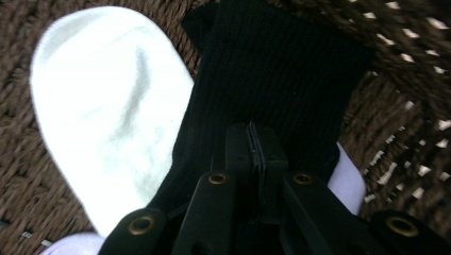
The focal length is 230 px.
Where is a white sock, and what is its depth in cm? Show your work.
Position in the image: (105, 106)
Opposite edges: (48, 148), (184, 65)
Apparent size = sqrt((184 - 48)**2 + (148 - 65)**2) = 159 px
Real size ~ 8.1 cm
Distance from the camera = focal length * real size / apparent size = 230 * 8.1 / 159 = 11.7 cm
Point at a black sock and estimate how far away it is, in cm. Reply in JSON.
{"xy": [276, 74], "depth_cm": 9.1}
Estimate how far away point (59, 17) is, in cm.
11.0
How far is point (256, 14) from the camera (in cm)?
8.7
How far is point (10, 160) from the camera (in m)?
0.121
